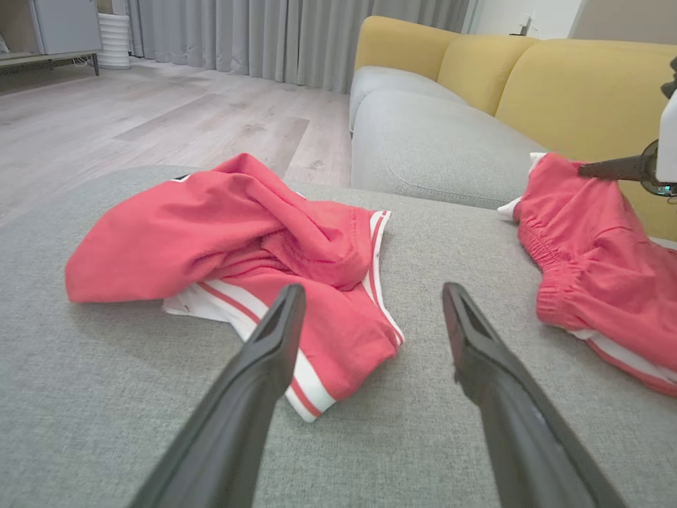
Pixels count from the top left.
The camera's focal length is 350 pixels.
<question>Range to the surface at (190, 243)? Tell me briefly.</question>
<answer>About 18 centimetres from the camera.</answer>
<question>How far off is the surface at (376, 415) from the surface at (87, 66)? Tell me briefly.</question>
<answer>It comes to 349 centimetres.</answer>
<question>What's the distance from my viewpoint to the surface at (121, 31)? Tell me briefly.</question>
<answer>Roughly 266 centimetres from the viewpoint.</answer>
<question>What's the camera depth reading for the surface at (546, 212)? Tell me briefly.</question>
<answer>The surface at (546, 212) sits about 31 centimetres away.</answer>
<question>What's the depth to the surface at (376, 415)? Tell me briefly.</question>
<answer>Roughly 17 centimetres.</answer>
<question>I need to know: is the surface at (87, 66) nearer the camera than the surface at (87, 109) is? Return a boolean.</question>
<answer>false</answer>
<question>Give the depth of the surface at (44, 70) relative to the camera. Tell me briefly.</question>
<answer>About 241 centimetres from the camera.</answer>
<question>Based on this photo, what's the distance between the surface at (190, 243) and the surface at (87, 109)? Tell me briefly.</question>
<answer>They're about 212 centimetres apart.</answer>
